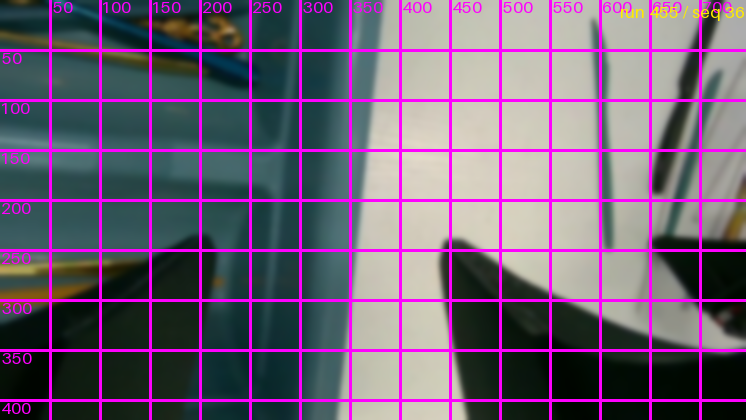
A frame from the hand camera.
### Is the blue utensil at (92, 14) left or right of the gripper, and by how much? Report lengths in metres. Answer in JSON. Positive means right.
{"right_m": -0.110}

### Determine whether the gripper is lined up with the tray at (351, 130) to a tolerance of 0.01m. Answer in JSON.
{"value": false}

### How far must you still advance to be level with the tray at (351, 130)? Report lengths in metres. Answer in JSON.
{"value_m": 0.072}

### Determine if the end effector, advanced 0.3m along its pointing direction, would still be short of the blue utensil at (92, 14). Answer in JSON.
{"value": false}

